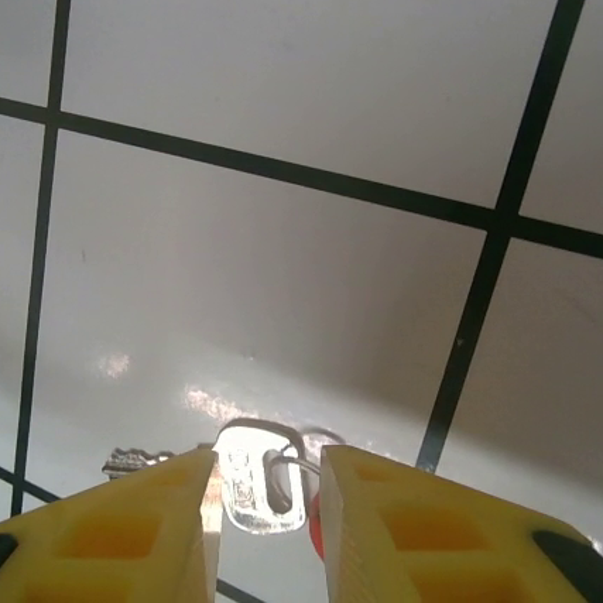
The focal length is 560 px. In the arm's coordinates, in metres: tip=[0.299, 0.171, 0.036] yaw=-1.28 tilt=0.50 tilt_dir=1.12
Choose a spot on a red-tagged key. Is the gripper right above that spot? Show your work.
Red-tagged key: pixel (259, 479)
Spot straight below the gripper: (316, 417)
Error right in the picture ≈ -0.013 m
Error up in the picture ≈ -0.016 m
Picture right, in the arm's axes = (cos(yaw), sin(yaw)) = (cos(-1.28), sin(-1.28)) = (0.287, -0.958)
Picture up, in the arm's axes = (-sin(yaw), cos(yaw)) = (0.958, 0.287)
Move = error right × picture right + error up × picture up = -0.013 × (0.287, -0.958) + (-0.016) × (0.958, 0.287) = (-0.019, 0.008) m
Target = tip + move = (0.299, 0.171) + (-0.019, 0.008) = (0.280, 0.179) m
Length of the move = √((-0.019)² + 0.008²) = 0.021 m
Lined up (within 0.02 m)? 0.021 ≥ 0.02, so no
